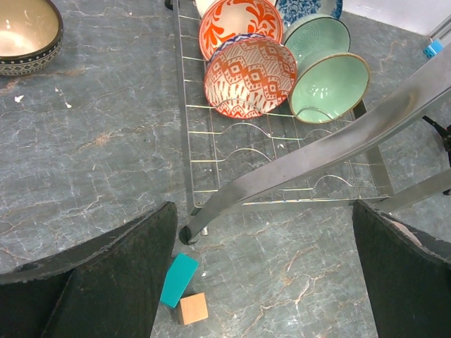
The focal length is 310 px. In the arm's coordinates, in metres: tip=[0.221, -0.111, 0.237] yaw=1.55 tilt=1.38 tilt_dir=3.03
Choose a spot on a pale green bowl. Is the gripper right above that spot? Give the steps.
Pale green bowl: pixel (334, 73)
Going straight down, the gripper lands at: (184, 271)
Offset right in the image ≈ 0.159 m
Offset up in the image ≈ 0.259 m
Image right, in the arm's axes = (cos(yaw), sin(yaw)) = (cos(1.55), sin(1.55)) = (0.021, 1.000)
Image up, in the arm's axes = (-sin(yaw), cos(yaw)) = (-1.000, 0.021)
Move = offset right · image right + offset up · image up = 0.159 · (0.021, 1.000) + 0.259 · (-1.000, 0.021) = (-0.256, 0.164) m
New position = tip + move = (0.221, -0.111) + (-0.256, 0.164) = (-0.035, 0.053) m
Length of the move = √((-0.256)² + 0.164²) = 0.304 m
Lined up (within 0.02 m)? 0.304 ≥ 0.02, so no
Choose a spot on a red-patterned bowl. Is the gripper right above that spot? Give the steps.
Red-patterned bowl: pixel (235, 17)
Going straight down, the gripper lands at: (184, 271)
Offset right in the image ≈ 0.017 m
Offset up in the image ≈ 0.323 m
Image right, in the arm's axes = (cos(yaw), sin(yaw)) = (cos(1.55), sin(1.55)) = (0.021, 1.000)
Image up, in the arm's axes = (-sin(yaw), cos(yaw)) = (-1.000, 0.021)
Move = offset right · image right + offset up · image up = 0.017 · (0.021, 1.000) + 0.323 · (-1.000, 0.021) = (-0.323, 0.024) m
New position = tip + move = (0.221, -0.111) + (-0.323, 0.024) = (-0.102, -0.087) m
Length of the move = √((-0.323)² + 0.024²) = 0.324 m
Lined up (within 0.02 m)? 0.324 ≥ 0.02, so no
